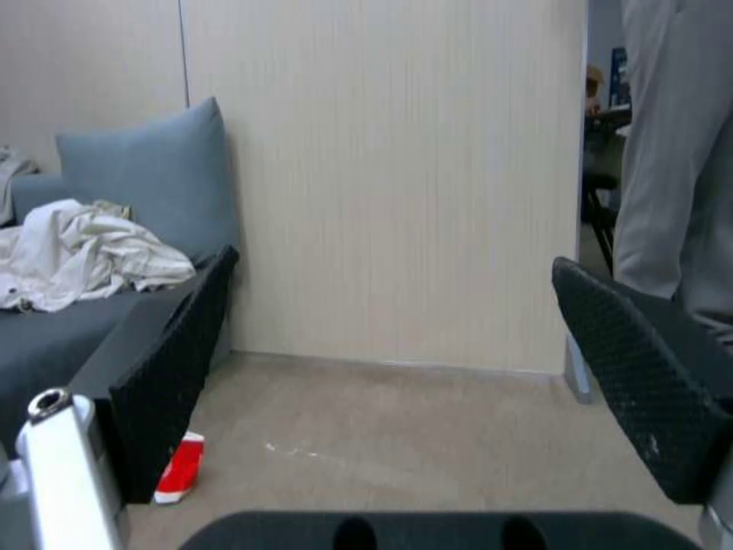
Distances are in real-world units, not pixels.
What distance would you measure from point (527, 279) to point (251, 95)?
3.191 feet

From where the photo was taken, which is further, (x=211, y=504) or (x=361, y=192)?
(x=361, y=192)

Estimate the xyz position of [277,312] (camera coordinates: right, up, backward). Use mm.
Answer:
(-321, -97, -1336)

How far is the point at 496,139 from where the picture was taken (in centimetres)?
106.5

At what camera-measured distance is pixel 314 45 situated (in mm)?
1148

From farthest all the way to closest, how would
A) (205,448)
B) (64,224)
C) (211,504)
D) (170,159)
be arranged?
(170,159) > (64,224) > (205,448) > (211,504)

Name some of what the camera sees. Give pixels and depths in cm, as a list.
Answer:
- pale panelled wall (398, 182): 115.3 cm

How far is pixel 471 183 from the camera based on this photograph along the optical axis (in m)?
1.100

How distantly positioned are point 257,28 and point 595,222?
158.2cm

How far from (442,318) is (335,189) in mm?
460

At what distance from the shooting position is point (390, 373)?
1.216 metres

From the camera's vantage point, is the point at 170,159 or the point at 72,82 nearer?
the point at 170,159

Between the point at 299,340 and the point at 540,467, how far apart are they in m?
0.821

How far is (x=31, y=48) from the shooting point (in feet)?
4.646

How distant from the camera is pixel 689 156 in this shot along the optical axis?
0.788 meters

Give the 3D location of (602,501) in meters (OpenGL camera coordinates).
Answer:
(0.464, -0.334, -0.731)

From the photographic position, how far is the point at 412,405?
1056 millimetres

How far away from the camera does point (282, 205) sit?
126.1 cm
